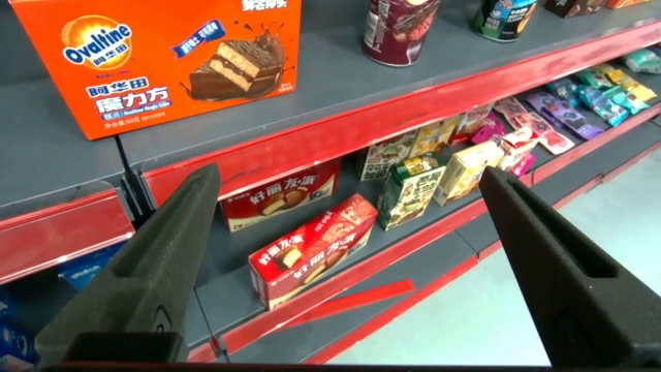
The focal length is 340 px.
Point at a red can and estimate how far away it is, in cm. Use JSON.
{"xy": [400, 19], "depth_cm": 32.3}
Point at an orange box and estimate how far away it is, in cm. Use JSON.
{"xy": [155, 62], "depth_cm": 23.2}
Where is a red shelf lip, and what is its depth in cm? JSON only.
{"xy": [52, 236], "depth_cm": 22.1}
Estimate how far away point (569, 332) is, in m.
0.076
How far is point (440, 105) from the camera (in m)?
0.365
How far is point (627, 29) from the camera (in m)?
0.519
